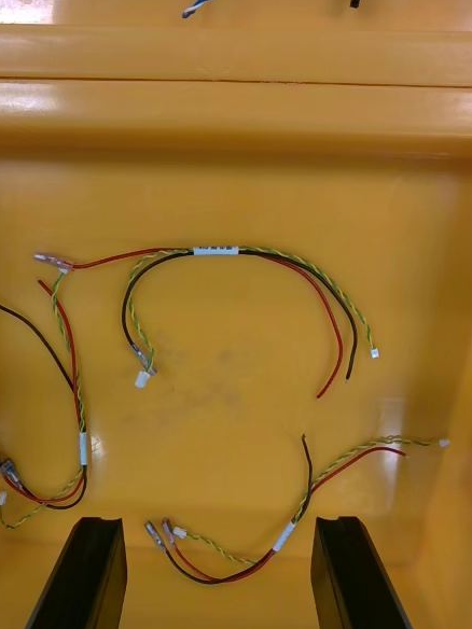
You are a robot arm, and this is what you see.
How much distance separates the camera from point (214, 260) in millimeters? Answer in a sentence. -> The distance from the camera to point (214, 260) is 227 mm.
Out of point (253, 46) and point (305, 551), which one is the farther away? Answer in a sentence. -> As for point (253, 46) and point (305, 551), the farther away is point (305, 551).
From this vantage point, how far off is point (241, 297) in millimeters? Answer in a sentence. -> Point (241, 297) sits 234 mm from the camera.
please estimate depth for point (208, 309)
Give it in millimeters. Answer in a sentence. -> Seen from the camera, point (208, 309) lies at a depth of 236 mm.
